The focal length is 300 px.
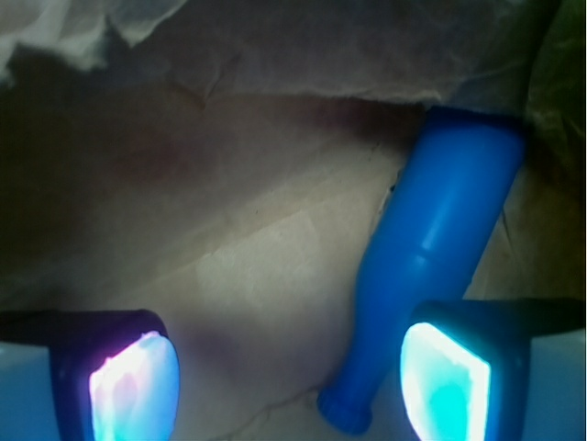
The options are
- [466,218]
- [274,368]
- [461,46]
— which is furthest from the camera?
[274,368]

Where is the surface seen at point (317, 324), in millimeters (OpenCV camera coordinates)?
(14, 36, 110)

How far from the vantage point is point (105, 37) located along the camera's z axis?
0.044 metres

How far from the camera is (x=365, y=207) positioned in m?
0.118

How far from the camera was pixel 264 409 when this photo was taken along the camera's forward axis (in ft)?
0.341

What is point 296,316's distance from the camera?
11.0cm

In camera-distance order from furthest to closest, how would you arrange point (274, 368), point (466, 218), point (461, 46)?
point (274, 368), point (466, 218), point (461, 46)

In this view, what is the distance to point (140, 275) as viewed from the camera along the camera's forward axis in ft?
0.373

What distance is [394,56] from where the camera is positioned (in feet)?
0.226

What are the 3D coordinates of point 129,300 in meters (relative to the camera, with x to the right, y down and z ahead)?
(-0.056, 0.029, 0.112)

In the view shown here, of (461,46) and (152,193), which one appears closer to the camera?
(461,46)

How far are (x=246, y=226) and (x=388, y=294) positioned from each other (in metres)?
0.057

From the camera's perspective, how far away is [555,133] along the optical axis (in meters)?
0.075

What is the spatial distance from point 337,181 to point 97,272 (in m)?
0.099

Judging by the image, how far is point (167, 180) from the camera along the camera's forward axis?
11.0 centimetres

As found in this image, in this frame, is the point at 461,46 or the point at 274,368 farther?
the point at 274,368

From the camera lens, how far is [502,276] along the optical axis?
11.2cm

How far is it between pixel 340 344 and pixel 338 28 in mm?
98

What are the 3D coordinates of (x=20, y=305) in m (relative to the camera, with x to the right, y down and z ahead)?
(-0.101, 0.031, 0.109)

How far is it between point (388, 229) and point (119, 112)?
0.286ft

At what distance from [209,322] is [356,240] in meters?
0.063

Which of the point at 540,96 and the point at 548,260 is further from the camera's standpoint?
the point at 548,260

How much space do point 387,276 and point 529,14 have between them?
0.070 m
